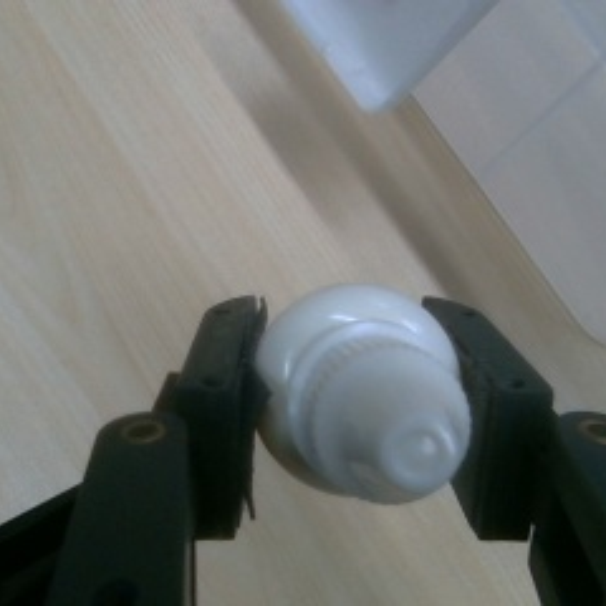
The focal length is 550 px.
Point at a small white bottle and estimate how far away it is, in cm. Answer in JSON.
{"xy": [364, 427], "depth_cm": 6.7}
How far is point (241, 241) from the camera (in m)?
0.20
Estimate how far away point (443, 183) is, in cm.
20.6
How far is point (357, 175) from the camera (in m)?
0.21
